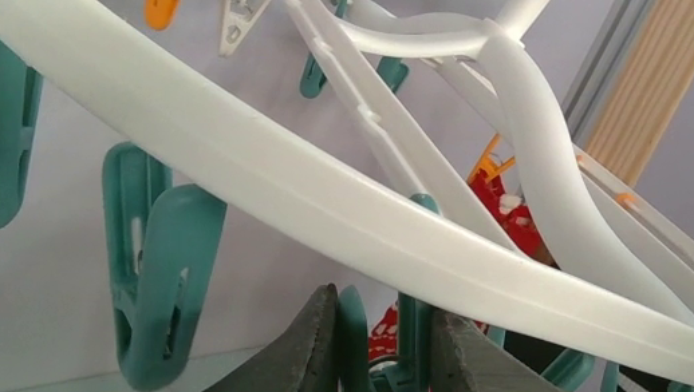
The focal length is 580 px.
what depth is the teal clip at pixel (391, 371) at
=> Approximately 5.2 in.
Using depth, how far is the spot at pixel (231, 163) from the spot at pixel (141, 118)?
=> My estimate is 0.6 in.
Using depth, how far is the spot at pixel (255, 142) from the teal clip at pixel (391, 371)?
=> The distance is about 2.6 in.
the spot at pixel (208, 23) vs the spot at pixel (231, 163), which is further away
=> Looks like the spot at pixel (208, 23).
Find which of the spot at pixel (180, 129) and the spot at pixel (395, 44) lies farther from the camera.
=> The spot at pixel (395, 44) is farther.
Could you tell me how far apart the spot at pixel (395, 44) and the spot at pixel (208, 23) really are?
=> Straight line: 9.9 in.
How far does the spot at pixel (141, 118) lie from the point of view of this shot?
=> Maybe 3.9 in.
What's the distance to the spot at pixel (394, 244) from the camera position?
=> About 4.1 in.
